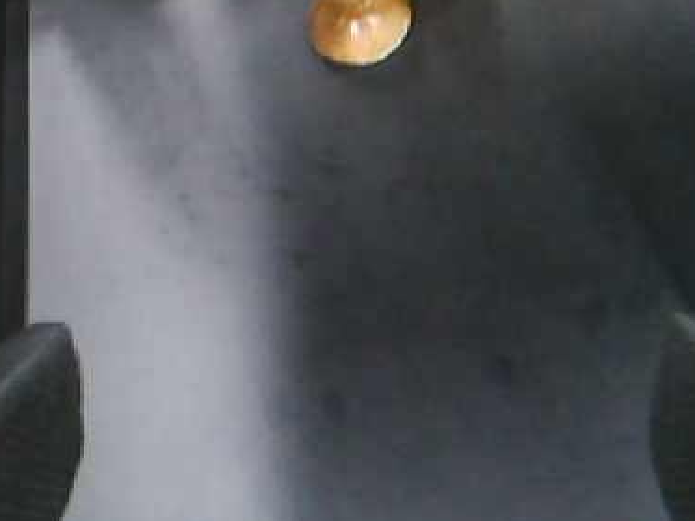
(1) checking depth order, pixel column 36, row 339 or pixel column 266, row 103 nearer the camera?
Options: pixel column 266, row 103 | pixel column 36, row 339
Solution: pixel column 36, row 339
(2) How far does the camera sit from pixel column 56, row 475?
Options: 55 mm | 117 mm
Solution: 117 mm
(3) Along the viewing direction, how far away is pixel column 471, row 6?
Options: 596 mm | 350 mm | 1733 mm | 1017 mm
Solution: 596 mm
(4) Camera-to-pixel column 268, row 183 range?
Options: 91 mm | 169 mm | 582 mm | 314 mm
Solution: 582 mm
